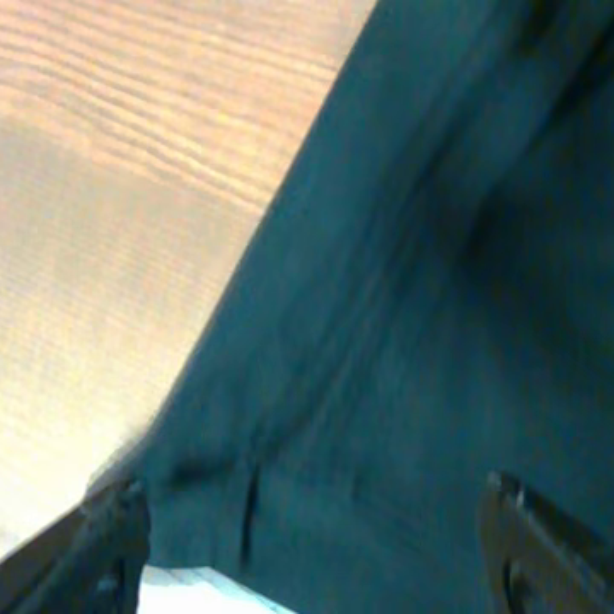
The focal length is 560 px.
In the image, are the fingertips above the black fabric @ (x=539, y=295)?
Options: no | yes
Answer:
no
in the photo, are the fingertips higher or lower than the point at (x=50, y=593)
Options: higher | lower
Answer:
higher
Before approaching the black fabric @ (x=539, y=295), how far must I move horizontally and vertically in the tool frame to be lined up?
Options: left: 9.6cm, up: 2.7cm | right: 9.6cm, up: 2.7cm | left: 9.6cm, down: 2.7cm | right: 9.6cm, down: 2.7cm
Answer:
right: 9.6cm, down: 2.7cm
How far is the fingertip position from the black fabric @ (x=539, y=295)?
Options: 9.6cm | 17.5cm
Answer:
17.5cm
